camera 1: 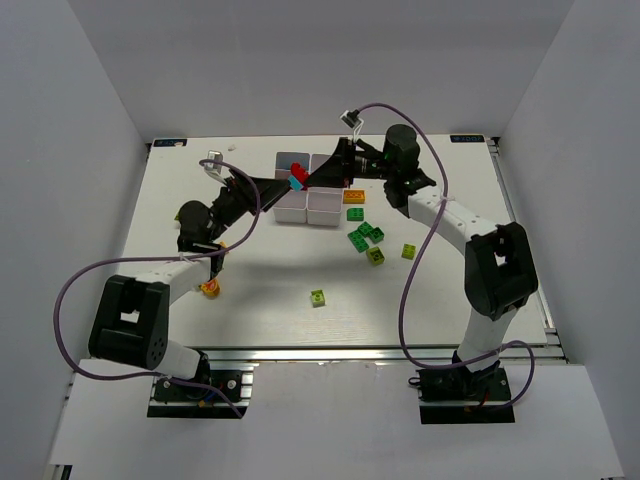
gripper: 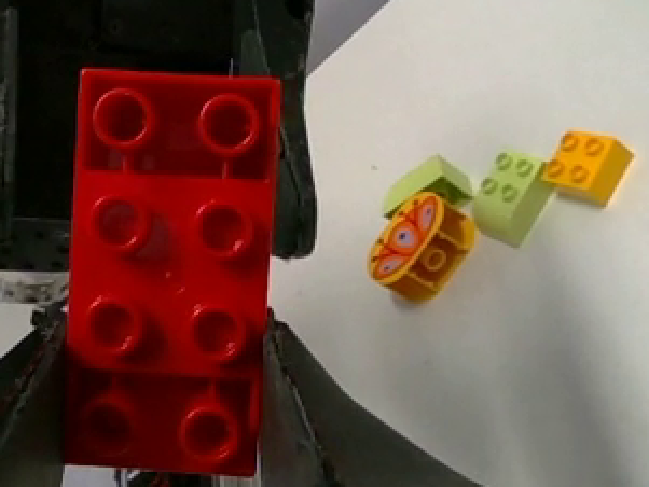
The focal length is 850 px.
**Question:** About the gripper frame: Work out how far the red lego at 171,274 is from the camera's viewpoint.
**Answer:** Approximately 13.1 centimeters

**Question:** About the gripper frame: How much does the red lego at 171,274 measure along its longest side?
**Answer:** Approximately 6.2 centimeters

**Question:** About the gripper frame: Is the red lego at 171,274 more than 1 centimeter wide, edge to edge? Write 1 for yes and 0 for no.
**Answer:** 1

